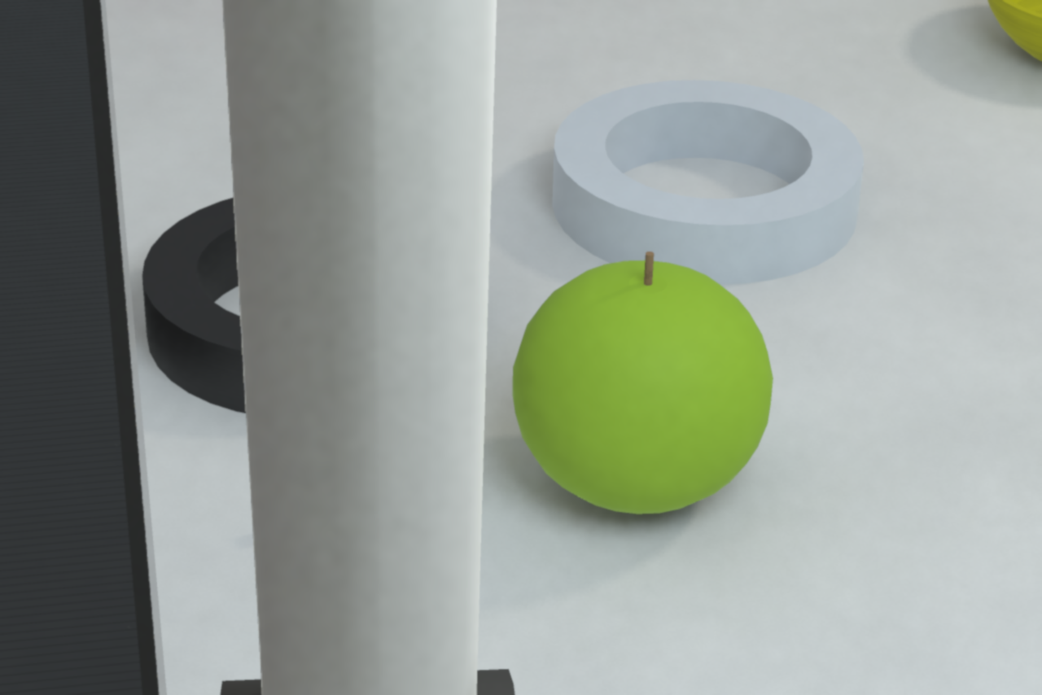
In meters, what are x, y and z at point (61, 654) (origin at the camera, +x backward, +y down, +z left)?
(-1.869, 0.243, 0.363)

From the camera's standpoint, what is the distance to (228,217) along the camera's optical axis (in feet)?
2.68

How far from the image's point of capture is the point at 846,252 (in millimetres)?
853

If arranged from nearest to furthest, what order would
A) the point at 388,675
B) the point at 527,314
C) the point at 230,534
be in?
the point at 388,675 → the point at 230,534 → the point at 527,314

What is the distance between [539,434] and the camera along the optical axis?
0.69 meters

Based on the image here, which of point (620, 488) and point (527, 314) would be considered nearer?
point (620, 488)

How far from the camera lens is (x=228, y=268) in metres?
0.82

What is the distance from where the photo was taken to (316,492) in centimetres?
39.5

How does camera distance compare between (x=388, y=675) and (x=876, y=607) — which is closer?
(x=388, y=675)

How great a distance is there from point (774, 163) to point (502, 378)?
177 millimetres

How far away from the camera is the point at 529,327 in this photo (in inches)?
27.76

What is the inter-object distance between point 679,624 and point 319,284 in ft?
1.08

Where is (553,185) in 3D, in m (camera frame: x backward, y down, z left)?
(-0.870, -0.060, -0.012)

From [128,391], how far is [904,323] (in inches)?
32.49

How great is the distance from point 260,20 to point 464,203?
1.81 inches

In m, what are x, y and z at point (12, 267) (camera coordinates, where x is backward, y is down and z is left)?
(-2.368, -0.080, 0.509)

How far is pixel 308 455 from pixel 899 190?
1.768ft

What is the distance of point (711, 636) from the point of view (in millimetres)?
669

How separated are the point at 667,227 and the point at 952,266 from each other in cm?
10.7

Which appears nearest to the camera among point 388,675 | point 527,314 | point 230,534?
point 388,675

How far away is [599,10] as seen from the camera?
1.02 meters

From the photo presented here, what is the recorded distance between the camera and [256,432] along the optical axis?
1.307 feet
